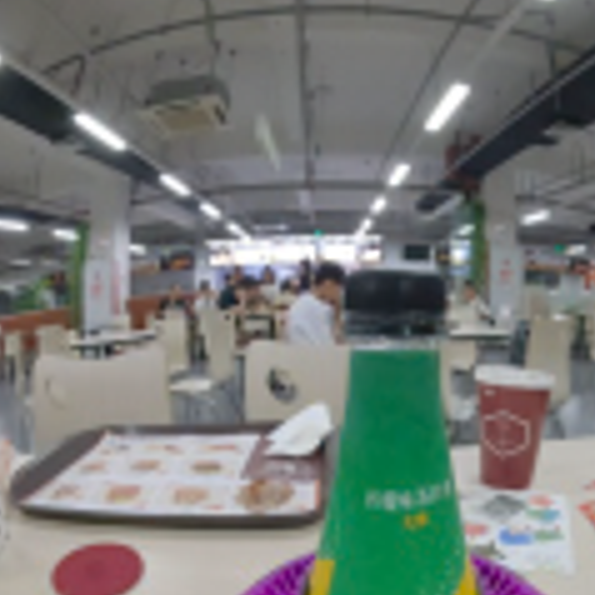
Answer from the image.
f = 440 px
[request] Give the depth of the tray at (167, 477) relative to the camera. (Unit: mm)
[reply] 465
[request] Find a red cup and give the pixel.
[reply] (512, 427)
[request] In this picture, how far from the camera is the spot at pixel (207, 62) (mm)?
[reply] 3811
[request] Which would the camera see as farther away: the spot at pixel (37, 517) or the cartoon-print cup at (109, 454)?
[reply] not in this picture
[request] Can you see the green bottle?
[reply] yes
